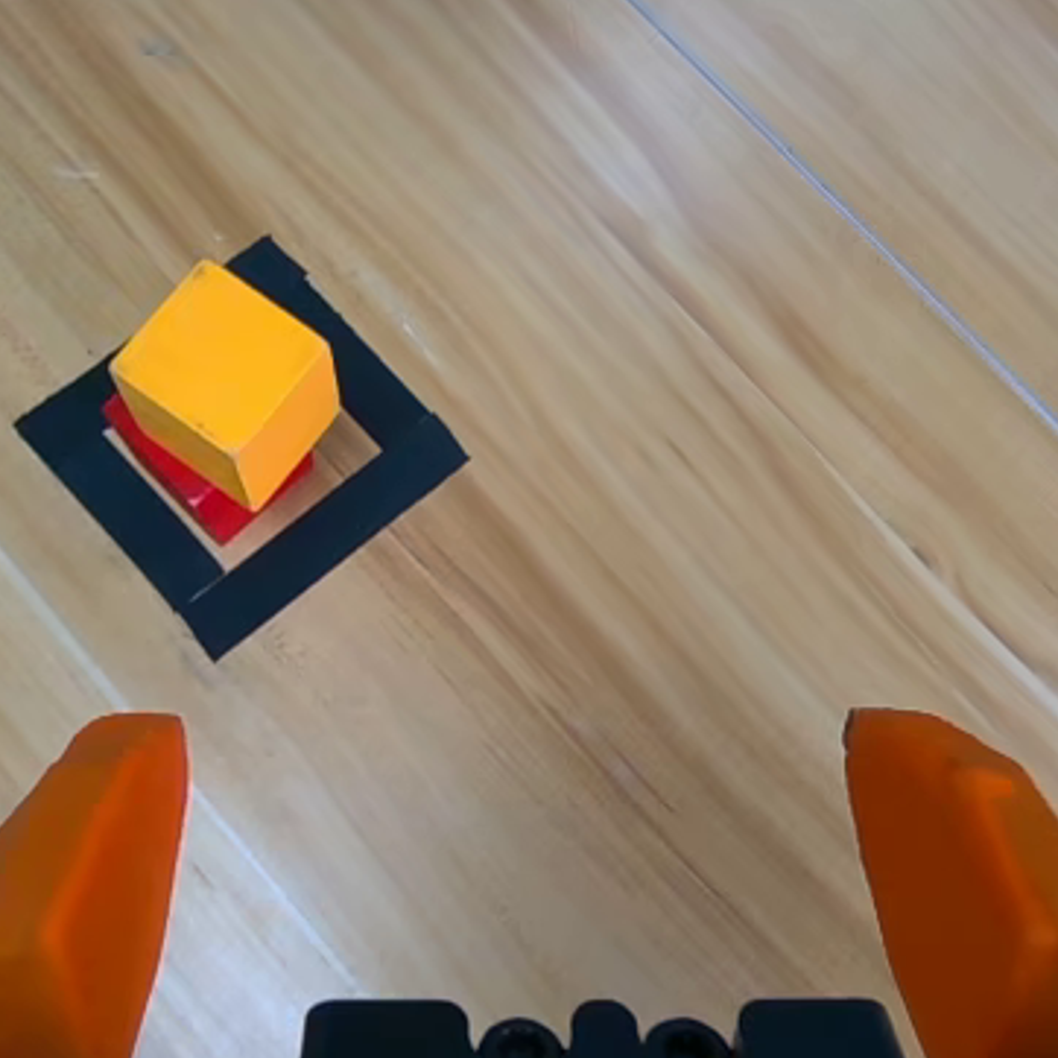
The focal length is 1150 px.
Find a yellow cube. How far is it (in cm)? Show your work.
Location: (223, 378)
Opposite edges: (150, 318), (312, 448)
Span in the image = √((312 − 150)² + (448 − 318)²) = 208 px
Physical span ≈ 5.3 cm
Distance = focal length × physical span / span in the image = 1150 × 5.3 / 208 = 29.3 cm
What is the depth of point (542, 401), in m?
0.37
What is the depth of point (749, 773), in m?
0.35
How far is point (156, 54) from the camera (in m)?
0.39
